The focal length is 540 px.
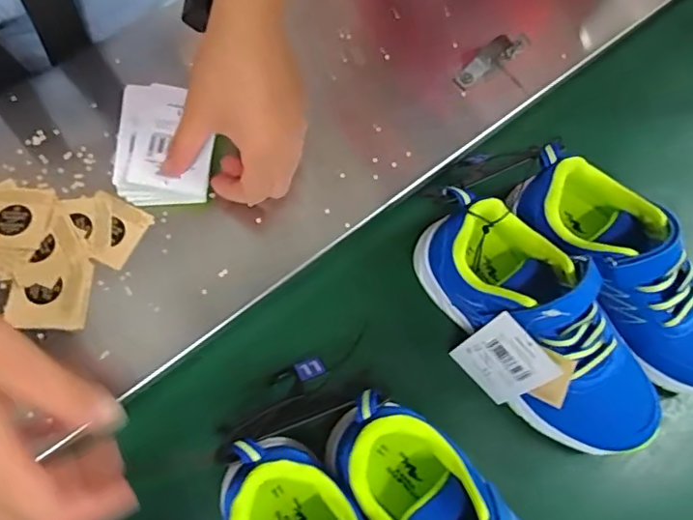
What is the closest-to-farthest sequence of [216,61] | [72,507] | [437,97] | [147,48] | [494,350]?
[72,507] → [216,61] → [494,350] → [147,48] → [437,97]

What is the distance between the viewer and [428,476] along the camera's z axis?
344mm

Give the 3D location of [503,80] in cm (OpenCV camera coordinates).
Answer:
(20.5, -23.4, 70.7)

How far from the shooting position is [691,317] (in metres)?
0.358

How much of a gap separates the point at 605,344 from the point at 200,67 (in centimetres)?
30.4

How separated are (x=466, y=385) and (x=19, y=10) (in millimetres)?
410

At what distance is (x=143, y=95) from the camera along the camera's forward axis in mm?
379

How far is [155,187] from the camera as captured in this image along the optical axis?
36.3cm

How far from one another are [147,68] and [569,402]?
0.473 meters

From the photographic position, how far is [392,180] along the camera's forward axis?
2.471ft

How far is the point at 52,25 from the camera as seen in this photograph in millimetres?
394

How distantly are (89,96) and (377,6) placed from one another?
41.2cm

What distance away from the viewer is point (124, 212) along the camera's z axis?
0.374m

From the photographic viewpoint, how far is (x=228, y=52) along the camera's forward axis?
309mm

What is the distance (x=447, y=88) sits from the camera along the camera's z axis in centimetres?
73.9

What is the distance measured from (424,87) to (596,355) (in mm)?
500

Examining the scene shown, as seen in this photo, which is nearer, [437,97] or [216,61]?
[216,61]

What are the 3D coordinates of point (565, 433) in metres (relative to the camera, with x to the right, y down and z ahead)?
(0.144, 0.114, 0.355)

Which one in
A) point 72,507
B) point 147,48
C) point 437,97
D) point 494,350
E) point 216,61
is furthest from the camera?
point 437,97

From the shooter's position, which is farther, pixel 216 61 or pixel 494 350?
pixel 494 350

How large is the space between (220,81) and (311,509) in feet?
0.862

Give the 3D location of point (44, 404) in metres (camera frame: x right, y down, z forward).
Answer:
(-0.131, 0.063, 0.234)

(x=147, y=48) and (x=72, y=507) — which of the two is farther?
(x=147, y=48)
